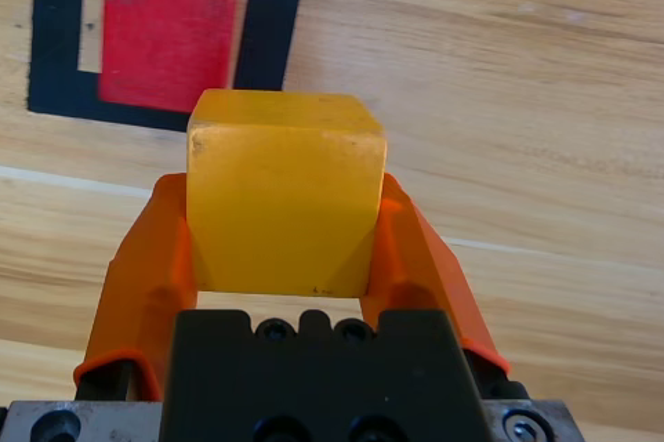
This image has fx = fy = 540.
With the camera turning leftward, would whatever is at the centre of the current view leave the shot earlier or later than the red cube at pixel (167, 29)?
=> Earlier.
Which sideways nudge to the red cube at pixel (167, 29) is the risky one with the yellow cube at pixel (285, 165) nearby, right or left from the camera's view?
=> Right.
